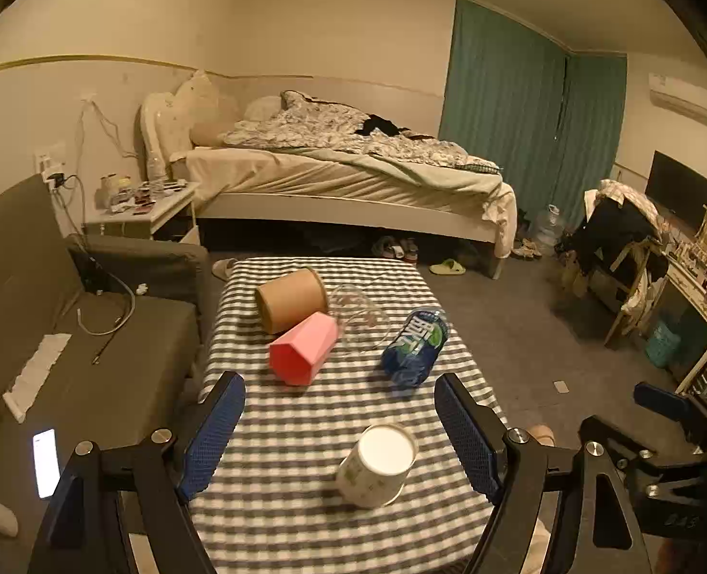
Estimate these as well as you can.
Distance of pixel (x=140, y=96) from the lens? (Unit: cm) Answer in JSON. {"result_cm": 96.5}
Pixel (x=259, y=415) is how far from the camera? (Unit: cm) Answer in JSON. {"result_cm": 31.1}
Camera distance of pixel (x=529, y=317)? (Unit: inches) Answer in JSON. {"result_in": 58.1}
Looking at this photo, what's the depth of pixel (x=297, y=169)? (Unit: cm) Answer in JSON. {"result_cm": 135.2}
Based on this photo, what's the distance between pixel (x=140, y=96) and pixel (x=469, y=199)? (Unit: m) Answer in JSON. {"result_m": 1.843}
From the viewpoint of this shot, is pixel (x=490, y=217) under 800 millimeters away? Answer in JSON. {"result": false}
